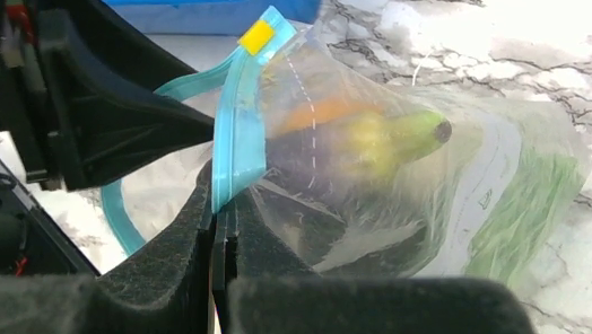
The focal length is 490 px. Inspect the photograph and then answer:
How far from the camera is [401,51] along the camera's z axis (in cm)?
40.2

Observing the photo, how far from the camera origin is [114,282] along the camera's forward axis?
74mm

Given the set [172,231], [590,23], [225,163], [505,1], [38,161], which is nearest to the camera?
[172,231]

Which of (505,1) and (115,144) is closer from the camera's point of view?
(115,144)

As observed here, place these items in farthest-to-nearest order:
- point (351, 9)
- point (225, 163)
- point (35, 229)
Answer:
point (35, 229)
point (351, 9)
point (225, 163)

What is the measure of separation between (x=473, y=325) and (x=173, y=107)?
219 millimetres

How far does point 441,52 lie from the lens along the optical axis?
1.276 ft

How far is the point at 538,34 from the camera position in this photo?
36.4 centimetres

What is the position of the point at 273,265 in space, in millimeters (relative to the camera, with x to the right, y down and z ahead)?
(-4, 17, 85)

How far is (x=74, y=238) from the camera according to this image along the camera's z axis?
0.494m

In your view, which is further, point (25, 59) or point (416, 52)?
point (416, 52)

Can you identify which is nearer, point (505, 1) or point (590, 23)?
point (590, 23)

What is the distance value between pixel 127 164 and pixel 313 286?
227mm

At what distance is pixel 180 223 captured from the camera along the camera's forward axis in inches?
4.17

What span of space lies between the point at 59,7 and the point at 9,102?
6.2cm

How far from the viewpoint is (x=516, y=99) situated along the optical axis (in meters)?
0.349

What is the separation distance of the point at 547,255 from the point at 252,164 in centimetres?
26.7

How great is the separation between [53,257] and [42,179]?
1.016 feet

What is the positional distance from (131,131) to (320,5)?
0.862 ft

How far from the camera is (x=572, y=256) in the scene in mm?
327

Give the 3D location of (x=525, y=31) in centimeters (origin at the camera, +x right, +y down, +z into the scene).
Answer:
(16.7, -10.0, 36.8)

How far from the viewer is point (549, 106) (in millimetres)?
343

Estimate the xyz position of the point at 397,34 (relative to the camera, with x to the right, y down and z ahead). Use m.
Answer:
(0.082, -0.110, 0.407)
